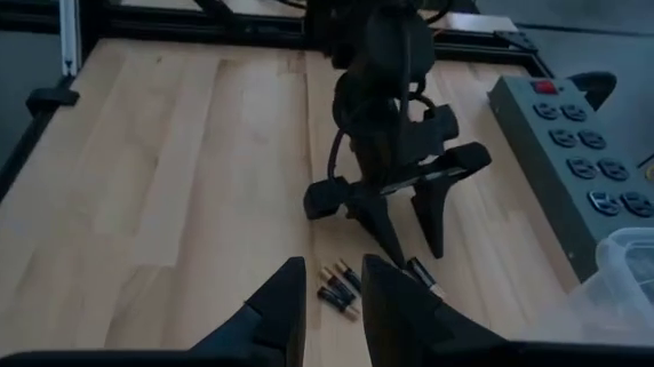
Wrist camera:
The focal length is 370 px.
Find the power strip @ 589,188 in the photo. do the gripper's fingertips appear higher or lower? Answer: Lower
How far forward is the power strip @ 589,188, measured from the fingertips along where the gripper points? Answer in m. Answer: Approx. 0.295 m
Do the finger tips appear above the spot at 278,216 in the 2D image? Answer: No
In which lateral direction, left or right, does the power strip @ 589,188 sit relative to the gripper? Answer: Right
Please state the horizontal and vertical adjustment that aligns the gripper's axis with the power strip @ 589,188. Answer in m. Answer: 0.321 m right; 0.068 m down
